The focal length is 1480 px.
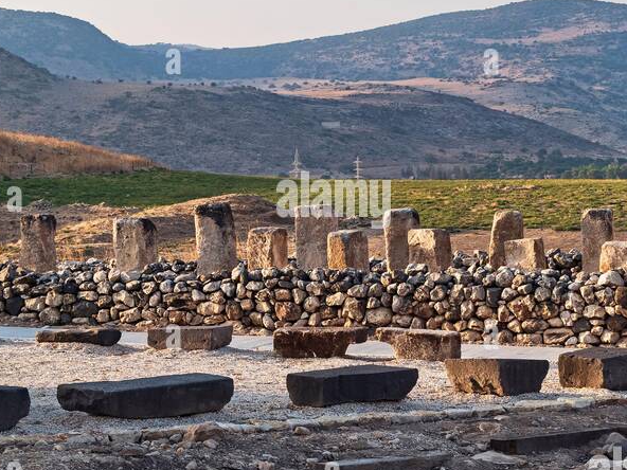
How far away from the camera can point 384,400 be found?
1331cm

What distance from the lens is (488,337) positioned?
18974 mm

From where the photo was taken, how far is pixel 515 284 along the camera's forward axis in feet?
62.1

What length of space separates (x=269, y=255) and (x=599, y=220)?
519 cm

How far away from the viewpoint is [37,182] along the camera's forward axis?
50716 mm

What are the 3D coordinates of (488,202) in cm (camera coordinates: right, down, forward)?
(537, -99, 4522)

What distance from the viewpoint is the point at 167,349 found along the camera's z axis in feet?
59.7

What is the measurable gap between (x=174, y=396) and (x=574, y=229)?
94.7 ft

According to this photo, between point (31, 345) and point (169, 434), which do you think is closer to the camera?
point (169, 434)

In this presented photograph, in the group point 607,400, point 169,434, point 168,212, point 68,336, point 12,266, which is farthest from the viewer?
point 168,212

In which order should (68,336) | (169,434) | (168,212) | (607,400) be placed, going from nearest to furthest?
(169,434) < (607,400) < (68,336) < (168,212)

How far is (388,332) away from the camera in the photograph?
1745 centimetres

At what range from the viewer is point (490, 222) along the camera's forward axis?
41.9 metres

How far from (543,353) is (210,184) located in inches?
1342

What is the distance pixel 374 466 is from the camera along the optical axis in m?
10.3

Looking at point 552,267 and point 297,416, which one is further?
point 552,267

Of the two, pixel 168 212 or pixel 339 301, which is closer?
pixel 339 301

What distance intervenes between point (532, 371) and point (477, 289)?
208 inches

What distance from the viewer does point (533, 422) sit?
12.4 metres

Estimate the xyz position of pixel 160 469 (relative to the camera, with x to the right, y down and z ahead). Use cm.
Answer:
(-105, 162, 1019)

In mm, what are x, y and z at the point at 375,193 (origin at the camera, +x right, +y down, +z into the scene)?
(2469, -1665, 58898)

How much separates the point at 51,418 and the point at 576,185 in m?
38.5

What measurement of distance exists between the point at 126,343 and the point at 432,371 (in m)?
5.23
